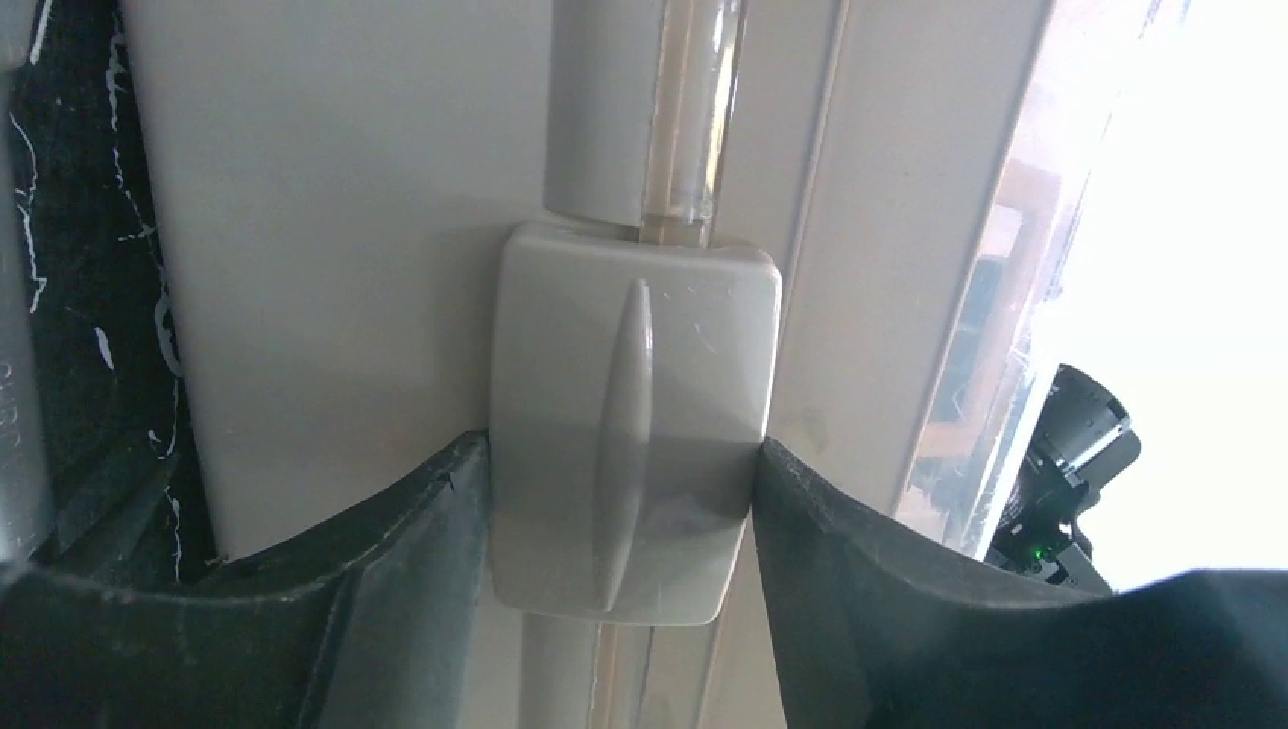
- gripper aperture needed for the cream latch? In mm, please. Leave out the unit.
= 55
- Give the depth of the cream latch relative to the camera. In mm, please. Leave out the unit.
= 127
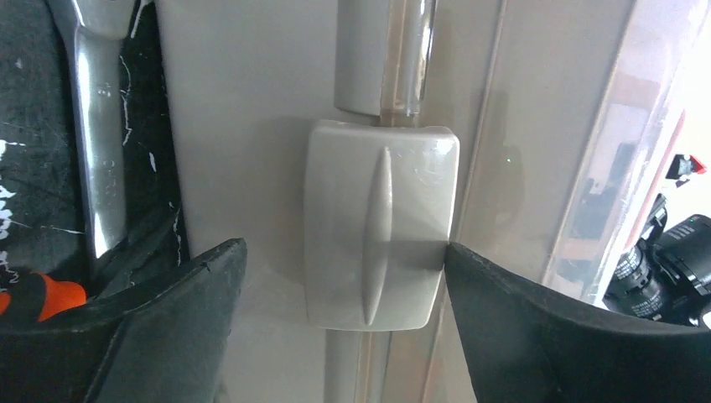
- Give the depth of the cream latch relative to the camera. In mm, please. Leave out the unit.
= 135
